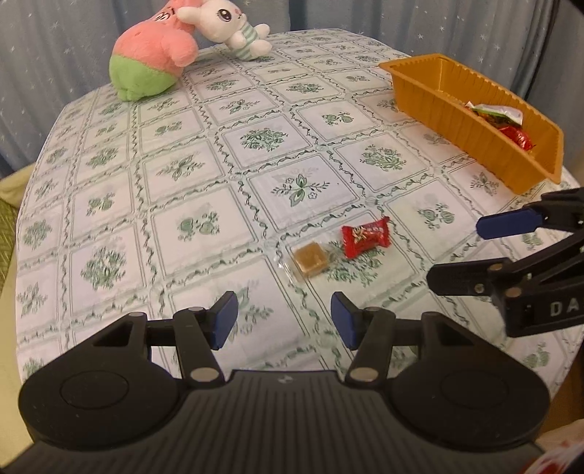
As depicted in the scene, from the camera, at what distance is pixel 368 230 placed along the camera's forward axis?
202 mm

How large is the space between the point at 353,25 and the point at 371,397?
96.8 centimetres

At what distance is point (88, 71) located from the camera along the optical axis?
55.8 centimetres

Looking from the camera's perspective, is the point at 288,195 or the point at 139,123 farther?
the point at 139,123

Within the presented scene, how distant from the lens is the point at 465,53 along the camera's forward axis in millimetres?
795

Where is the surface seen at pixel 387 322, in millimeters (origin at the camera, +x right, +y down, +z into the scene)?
(35, 32, 85)

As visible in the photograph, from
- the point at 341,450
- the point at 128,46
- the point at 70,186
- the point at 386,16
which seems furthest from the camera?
the point at 386,16

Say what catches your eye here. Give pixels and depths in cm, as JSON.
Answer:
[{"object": "orange tray", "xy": [438, 109], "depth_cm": 27.3}, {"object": "red-wrapped candy", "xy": [365, 237], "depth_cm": 20.2}, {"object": "counter", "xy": [203, 119], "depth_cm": 32.7}]

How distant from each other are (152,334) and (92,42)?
2.882 ft

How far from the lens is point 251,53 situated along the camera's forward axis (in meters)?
0.430

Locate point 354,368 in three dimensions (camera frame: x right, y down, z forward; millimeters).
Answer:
(18, 36, 63)

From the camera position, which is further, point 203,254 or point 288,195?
point 288,195

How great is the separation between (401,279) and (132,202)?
26.4 centimetres

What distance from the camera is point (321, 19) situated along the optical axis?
2.106 feet

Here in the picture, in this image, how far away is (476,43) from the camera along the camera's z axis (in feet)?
2.407

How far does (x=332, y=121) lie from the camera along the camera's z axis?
1.044 ft

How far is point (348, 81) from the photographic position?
1.252 ft

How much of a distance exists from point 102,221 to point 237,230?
151 mm
